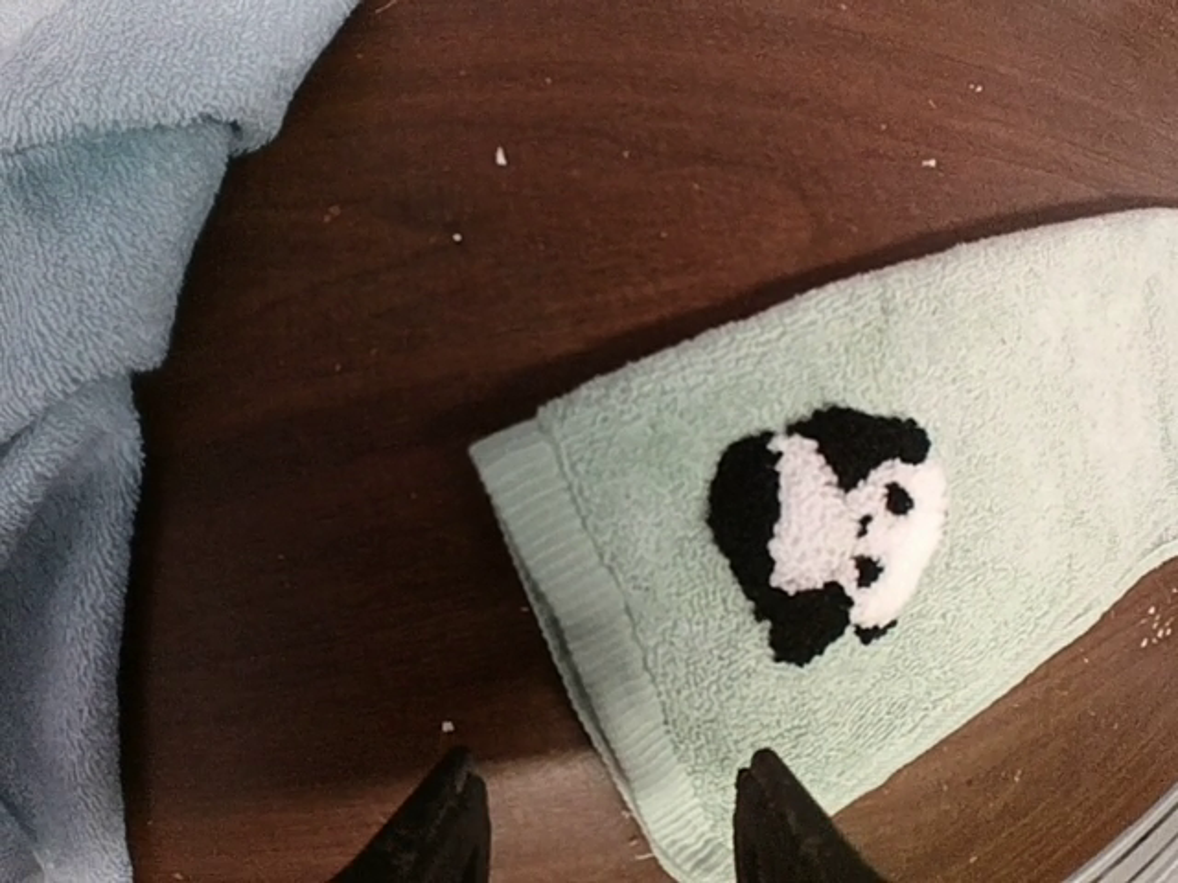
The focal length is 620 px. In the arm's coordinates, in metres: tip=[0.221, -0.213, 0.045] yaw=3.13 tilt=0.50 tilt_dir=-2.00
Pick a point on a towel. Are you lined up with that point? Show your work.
Towel: at (803, 534)
Where the gripper would land: (577, 710)
Error right in the picture ≈ 0.051 m
Error up in the picture ≈ 0.038 m
Picture right, in the arm's axes = (cos(yaw), sin(yaw)) = (cos(3.13), sin(3.13)) = (-1.000, 0.012)
Picture up, in the arm's axes = (-sin(yaw), cos(yaw)) = (-0.012, -1.000)
Move = error right × picture right + error up × picture up = 0.051 × (-1.000, 0.012) + 0.038 × (-0.012, -1.000) = (-0.051, -0.037) m
New position = tip + move = (0.221, -0.213) + (-0.051, -0.037) = (0.170, -0.250) m
Distance to move = √((-0.051)² + (-0.037)²) = 0.063 m
Lined up (within 0.02 m)? 0.063 ≥ 0.02, so no
